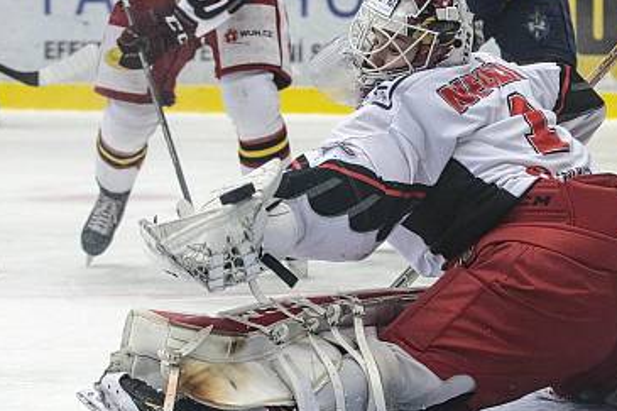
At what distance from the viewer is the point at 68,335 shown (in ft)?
27.4

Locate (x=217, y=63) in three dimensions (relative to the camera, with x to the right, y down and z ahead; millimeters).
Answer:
(-230, -357, 10416)

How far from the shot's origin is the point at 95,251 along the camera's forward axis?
33.8 feet

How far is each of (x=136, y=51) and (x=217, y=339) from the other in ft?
13.4

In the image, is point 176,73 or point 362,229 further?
point 176,73

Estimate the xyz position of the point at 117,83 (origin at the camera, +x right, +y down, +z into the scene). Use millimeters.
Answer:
(-480, -306, 10392)

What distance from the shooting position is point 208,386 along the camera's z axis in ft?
19.9

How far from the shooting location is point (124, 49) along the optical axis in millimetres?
10232

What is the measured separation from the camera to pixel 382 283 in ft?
32.4

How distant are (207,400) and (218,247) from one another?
0.27 m

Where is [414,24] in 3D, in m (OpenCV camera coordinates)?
(0.16, -0.28, 6.30)

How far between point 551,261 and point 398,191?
249 millimetres

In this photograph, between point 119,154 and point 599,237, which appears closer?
point 599,237

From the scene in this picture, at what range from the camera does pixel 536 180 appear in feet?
20.7

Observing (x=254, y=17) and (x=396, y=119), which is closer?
(x=396, y=119)

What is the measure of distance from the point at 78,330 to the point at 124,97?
6.62ft

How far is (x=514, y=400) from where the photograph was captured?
6382 mm

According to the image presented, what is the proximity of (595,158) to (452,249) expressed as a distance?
25.8 feet

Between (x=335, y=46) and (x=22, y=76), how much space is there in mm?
4074

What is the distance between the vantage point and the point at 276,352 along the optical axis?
243 inches

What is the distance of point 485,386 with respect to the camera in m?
6.24
